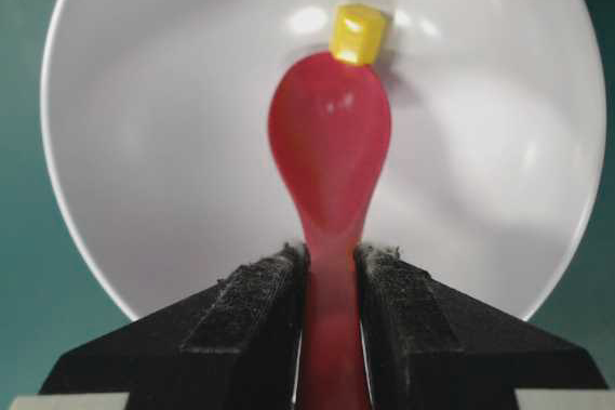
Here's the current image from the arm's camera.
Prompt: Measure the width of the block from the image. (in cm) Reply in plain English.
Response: The width of the block is 1.6 centimetres.

